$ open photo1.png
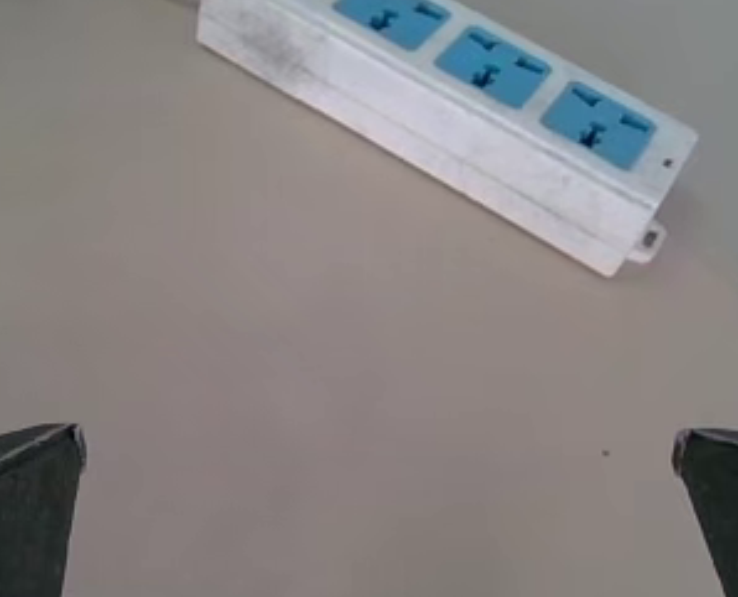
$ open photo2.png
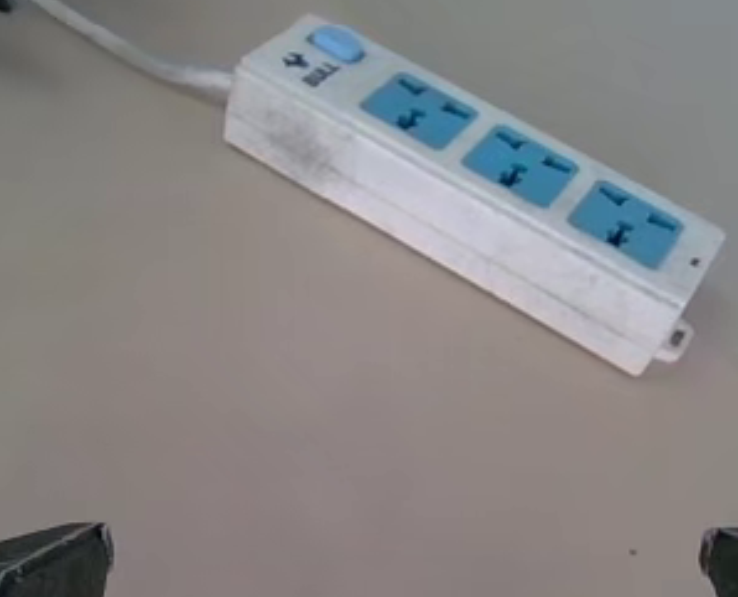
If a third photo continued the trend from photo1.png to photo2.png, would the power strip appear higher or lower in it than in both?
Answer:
lower
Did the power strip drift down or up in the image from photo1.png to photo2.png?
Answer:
down
